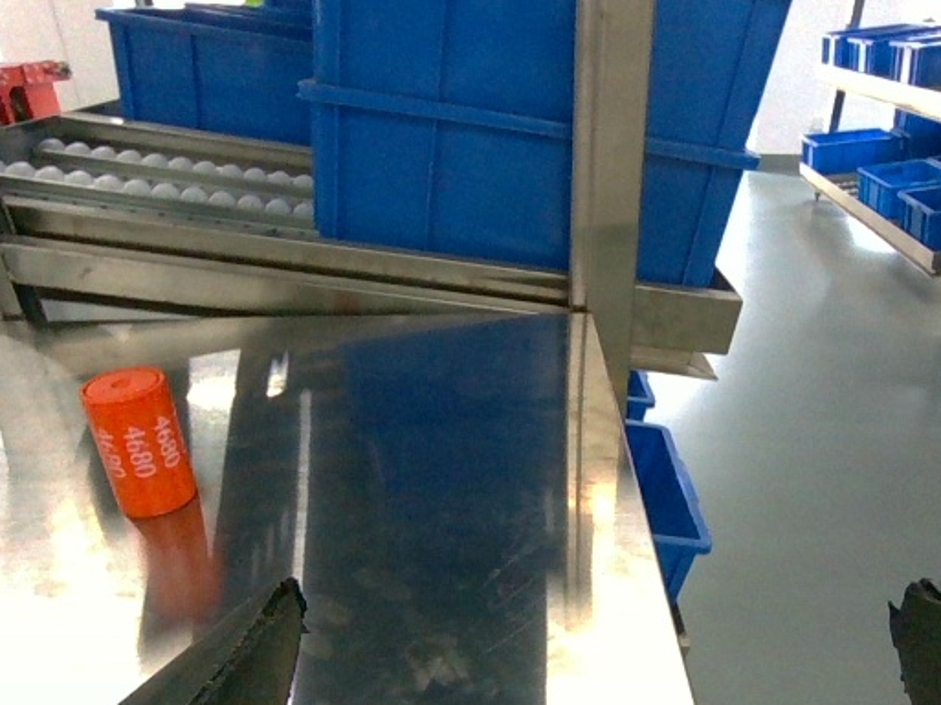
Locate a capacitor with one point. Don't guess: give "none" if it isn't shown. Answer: 142,441
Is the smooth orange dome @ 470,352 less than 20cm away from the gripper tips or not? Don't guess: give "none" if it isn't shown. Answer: none
